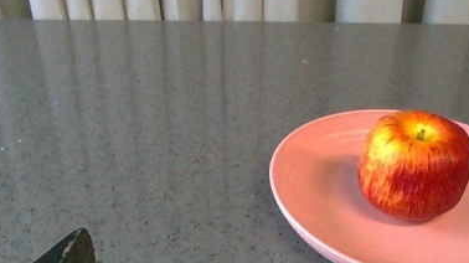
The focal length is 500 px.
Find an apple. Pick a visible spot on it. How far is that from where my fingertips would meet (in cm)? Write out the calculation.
Where the fingertips would meet: pixel (292, 236), depth ≈ 10.2 cm
Apple: pixel (416, 158), depth ≈ 29.5 cm
Ahead = object depth - fingertip depth = 29.5 - 10.2 = 19.3 cm
Right of the fingertips ≈ 9.1 cm
Down from the fingertips ≈ -0.6 cm
Straight-line distance = √(ahead² + right² + down²) = √(19.3² + 9.1² + (-0.6)²) = 21.3 cm
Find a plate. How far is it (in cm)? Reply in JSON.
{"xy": [452, 254], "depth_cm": 30.2}
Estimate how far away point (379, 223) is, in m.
0.33
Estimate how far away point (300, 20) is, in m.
0.75
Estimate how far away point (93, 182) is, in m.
0.38
